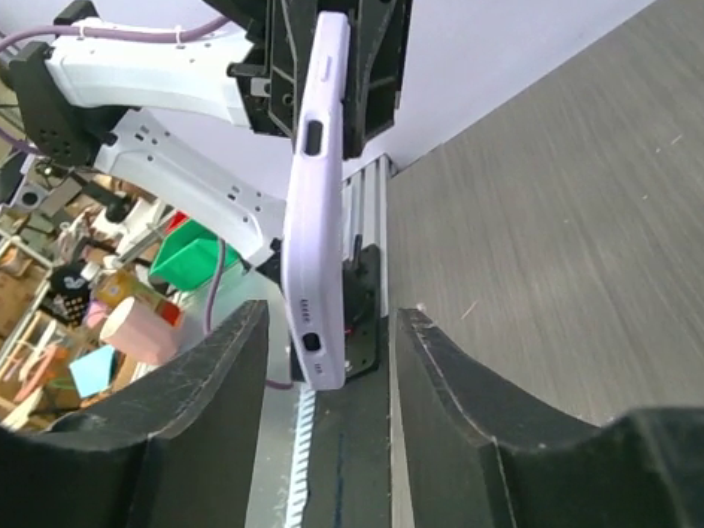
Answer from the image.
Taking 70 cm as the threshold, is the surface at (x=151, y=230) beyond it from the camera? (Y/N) Y
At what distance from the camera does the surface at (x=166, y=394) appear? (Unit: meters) I'd estimate 0.086 m.
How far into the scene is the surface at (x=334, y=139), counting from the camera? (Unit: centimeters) It's about 18.7 cm away.
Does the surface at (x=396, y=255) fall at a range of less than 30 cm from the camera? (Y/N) N
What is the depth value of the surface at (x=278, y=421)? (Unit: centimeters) That's 68.4 cm.
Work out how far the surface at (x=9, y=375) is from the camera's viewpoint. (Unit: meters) About 3.126 m from the camera.
